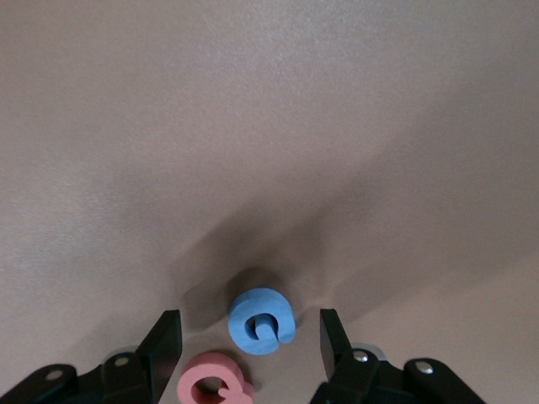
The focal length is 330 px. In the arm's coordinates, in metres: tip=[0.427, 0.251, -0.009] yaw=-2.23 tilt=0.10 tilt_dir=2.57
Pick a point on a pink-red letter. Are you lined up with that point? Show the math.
Pink-red letter: pixel (216, 382)
Going straight down, the gripper lands at: (250, 321)
Error right in the image ≈ -0.018 m
Error up in the image ≈ -0.033 m
Image right, in the arm's axes = (cos(yaw), sin(yaw)) = (cos(-2.23), sin(-2.23)) = (-0.612, -0.790)
Image up, in the arm's axes = (-sin(yaw), cos(yaw)) = (0.790, -0.612)
Move = error right * image right + error up * image up = -0.018 * (-0.612, -0.790) + (-0.033) * (0.790, -0.612) = (-0.015, 0.034) m
Goal = tip + move = (0.427, 0.251) + (-0.015, 0.034) = (0.412, 0.285) m
Distance to move = sqrt((-0.015)^2 + 0.034^2) = 0.037 m
Lined up (within 0.02 m)? 0.037 >= 0.02, so no
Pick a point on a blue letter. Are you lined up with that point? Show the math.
Blue letter: pixel (263, 319)
Going straight down, the gripper lands at: (250, 321)
Error right in the image ≈ 0.006 m
Error up in the image ≈ 0.008 m
Image right, in the arm's axes = (cos(yaw), sin(yaw)) = (cos(-2.23), sin(-2.23)) = (-0.612, -0.790)
Image up, in the arm's axes = (-sin(yaw), cos(yaw)) = (0.790, -0.612)
Move = error right * image right + error up * image up = 0.006 * (-0.612, -0.790) + 0.008 * (0.790, -0.612) = (0.003, -0.010) m
Goal = tip + move = (0.427, 0.251) + (0.003, -0.010) = (0.430, 0.241) m
Distance to move = sqrt(0.003^2 + (-0.010)^2) = 0.010 m
Lined up (within 0.02 m)? 0.010 < 0.02, so yes
